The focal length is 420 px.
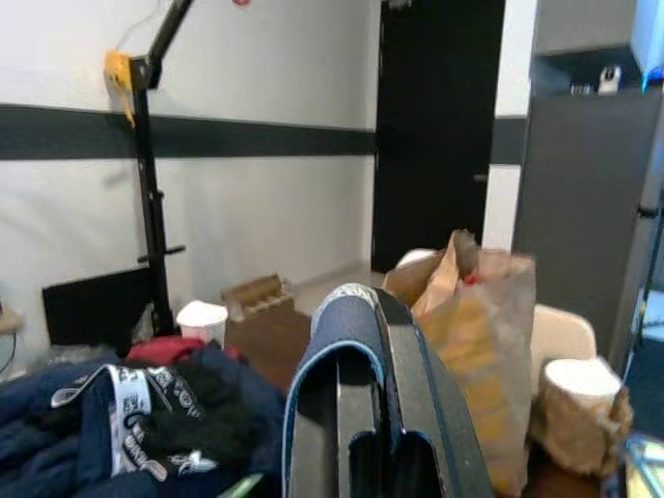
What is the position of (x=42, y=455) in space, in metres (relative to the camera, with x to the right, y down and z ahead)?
(-0.267, 0.194, 0.385)

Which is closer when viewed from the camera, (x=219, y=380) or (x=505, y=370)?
(x=505, y=370)

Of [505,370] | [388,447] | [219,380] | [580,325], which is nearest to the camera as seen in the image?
[388,447]

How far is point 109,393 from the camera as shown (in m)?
0.436

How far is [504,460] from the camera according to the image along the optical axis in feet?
1.491

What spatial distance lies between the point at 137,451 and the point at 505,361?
0.389m

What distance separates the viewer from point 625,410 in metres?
0.496

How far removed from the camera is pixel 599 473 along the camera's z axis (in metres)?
0.499

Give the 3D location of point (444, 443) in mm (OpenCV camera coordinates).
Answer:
(17, 30, 64)

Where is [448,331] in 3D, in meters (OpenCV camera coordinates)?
(0.119, 0.090, 0.432)

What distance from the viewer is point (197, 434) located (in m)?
0.431

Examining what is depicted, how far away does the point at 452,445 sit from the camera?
0.214ft

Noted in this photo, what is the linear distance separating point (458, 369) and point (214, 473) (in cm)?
26.3

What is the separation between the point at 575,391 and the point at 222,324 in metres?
0.570

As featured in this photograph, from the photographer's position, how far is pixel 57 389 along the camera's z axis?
45.1 cm

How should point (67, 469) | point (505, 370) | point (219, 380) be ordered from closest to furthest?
1. point (67, 469)
2. point (505, 370)
3. point (219, 380)

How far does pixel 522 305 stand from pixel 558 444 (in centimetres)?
17.3

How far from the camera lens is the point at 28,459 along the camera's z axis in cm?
38.7

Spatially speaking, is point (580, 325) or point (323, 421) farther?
point (580, 325)

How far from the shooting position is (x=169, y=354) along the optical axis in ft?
2.097

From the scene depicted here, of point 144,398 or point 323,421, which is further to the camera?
point 144,398

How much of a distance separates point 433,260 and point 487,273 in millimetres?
72

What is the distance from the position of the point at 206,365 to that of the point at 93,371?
15.8 cm
